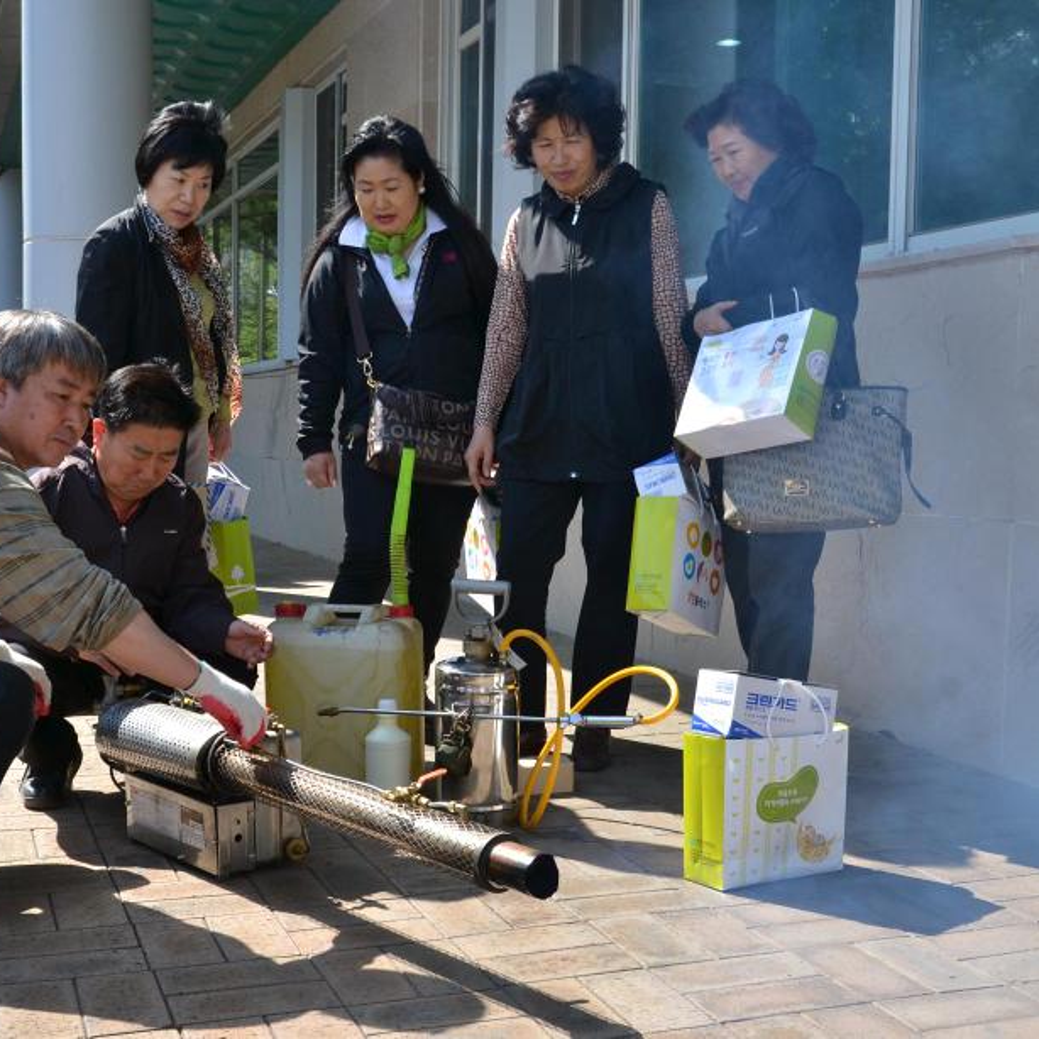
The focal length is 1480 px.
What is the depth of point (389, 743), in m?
3.633
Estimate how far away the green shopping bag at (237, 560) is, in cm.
454.3
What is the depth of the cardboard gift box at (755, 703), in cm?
320.9
